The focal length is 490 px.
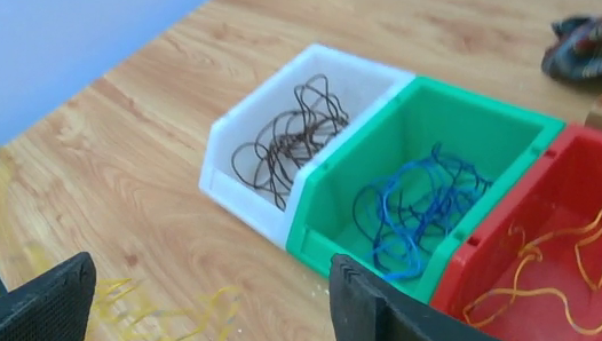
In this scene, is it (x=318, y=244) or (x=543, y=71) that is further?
(x=543, y=71)

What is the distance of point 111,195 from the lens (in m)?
0.535

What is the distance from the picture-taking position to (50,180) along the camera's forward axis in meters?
0.579

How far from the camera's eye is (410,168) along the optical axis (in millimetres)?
469

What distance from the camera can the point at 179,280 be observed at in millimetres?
437

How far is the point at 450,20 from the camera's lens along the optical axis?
624 millimetres

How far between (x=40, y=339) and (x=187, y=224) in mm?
391

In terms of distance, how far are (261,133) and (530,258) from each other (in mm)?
252

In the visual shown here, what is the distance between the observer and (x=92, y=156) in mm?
595

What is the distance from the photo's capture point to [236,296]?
16.28 inches

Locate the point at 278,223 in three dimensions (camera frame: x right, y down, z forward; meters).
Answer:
(-0.019, 0.044, 0.405)

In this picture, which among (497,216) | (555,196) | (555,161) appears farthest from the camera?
(555,196)

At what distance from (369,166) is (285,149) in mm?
111

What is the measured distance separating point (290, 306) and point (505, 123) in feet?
0.710

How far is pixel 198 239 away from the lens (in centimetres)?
46.6

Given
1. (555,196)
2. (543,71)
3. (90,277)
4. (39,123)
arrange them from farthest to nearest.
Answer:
(39,123)
(543,71)
(555,196)
(90,277)

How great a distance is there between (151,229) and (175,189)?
0.056 metres

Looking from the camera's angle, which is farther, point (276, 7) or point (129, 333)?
point (276, 7)

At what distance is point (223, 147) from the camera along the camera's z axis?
0.460 metres

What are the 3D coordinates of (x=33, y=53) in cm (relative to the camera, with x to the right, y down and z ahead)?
(-39.0, -17.3, 68.1)

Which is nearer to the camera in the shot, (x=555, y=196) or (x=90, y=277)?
(x=90, y=277)

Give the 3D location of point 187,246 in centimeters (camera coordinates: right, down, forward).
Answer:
(-11.0, 7.3, 46.2)

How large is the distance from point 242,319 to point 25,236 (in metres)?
0.294
